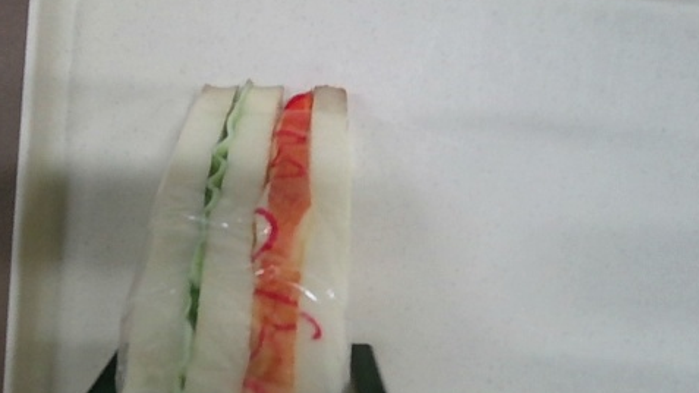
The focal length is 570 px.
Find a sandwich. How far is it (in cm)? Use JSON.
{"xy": [243, 310], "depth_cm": 12.4}
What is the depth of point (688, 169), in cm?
19.4
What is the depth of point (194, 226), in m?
0.137
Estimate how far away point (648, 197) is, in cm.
19.4
